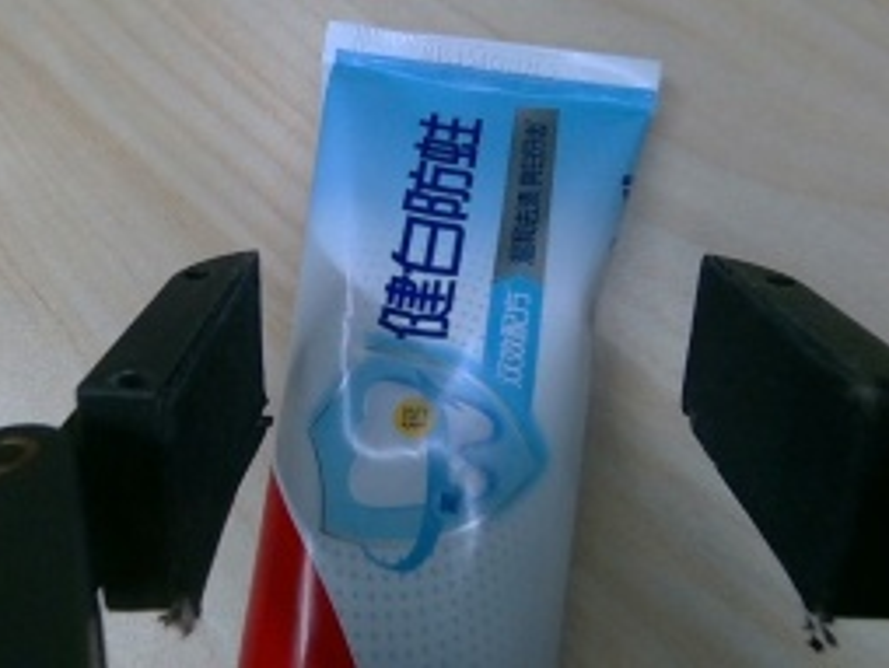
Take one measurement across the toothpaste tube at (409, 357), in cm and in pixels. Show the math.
Physical span ≈ 4.3 cm
Edge pixels: (295, 342), (586, 382)
Apparent span = √((586 − 295)² + (382 − 342)²) = 294 px
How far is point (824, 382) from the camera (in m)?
0.072
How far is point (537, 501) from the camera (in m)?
0.102
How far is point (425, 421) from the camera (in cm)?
10.4
